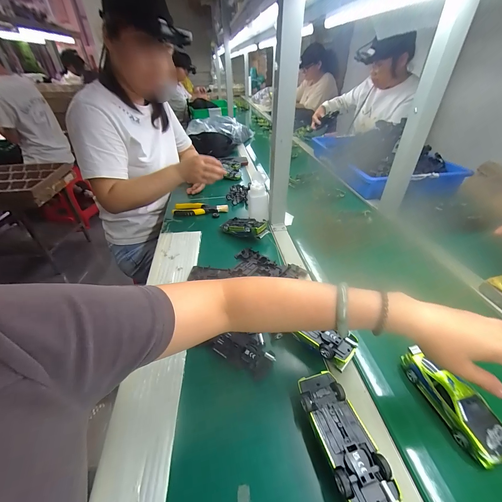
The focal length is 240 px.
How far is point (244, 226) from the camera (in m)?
0.612
